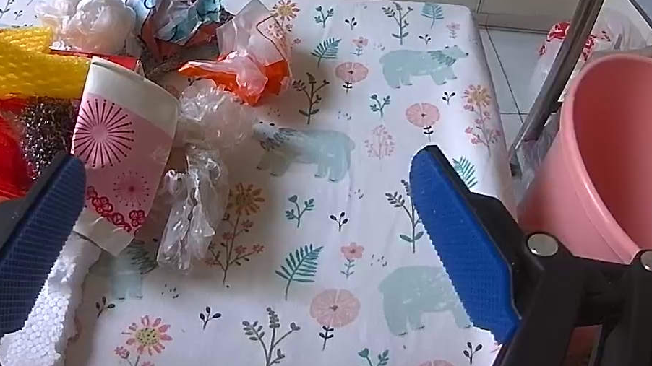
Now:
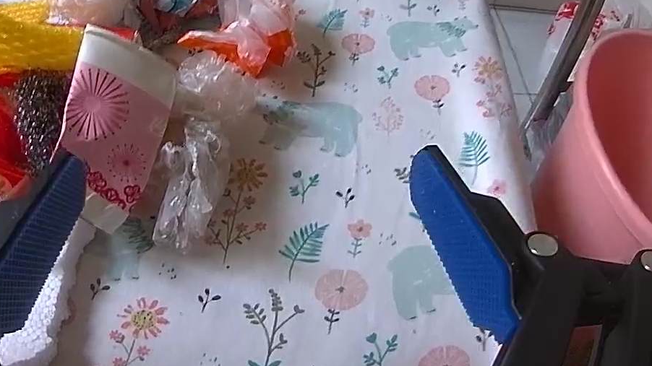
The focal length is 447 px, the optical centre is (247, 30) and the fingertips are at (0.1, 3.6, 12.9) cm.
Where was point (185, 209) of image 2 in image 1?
[187, 233]
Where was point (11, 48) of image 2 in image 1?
[19, 77]
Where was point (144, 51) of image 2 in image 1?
[148, 82]
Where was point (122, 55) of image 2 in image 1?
[127, 86]
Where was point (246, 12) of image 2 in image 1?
[244, 43]
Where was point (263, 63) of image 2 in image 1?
[260, 93]
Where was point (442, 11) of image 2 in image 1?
[433, 40]
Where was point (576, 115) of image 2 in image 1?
[562, 140]
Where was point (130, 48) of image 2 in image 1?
[134, 79]
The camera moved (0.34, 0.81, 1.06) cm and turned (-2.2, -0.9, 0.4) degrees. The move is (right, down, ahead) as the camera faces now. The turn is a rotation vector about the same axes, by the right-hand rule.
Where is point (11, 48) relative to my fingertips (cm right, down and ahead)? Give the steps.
Same point in image 1: (19, 77)
Lens distortion: too large to triangulate
Estimated depth ≈ 22.1 cm
Right of the camera ≈ -13.0 cm
Down from the camera ≈ 1.0 cm
Offset = (right, down, depth) − fingertips = (-13.0, 1.0, 22.1) − (0.1, 3.6, 12.9) = (-13.1, -2.6, 9.2) cm
Would the fingertips close on that exact spot? no
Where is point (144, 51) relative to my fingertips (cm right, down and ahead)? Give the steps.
Same point in image 1: (148, 82)
Lens distortion: too large to triangulate
Estimated depth ≈ 21.1 cm
Right of the camera = (x − centre x) × depth / focal length = (144 − 247) × 21.1 / 447 = -4.9 cm
Down from the camera = (y − centre y) × depth / focal length = (51 − 30) × 21.1 / 447 = 1.0 cm
Offset = (right, down, depth) − fingertips = (-4.9, 1.0, 21.1) − (0.1, 3.6, 12.9) = (-5.0, -2.6, 8.2) cm
Would the fingertips close on that exact spot? no
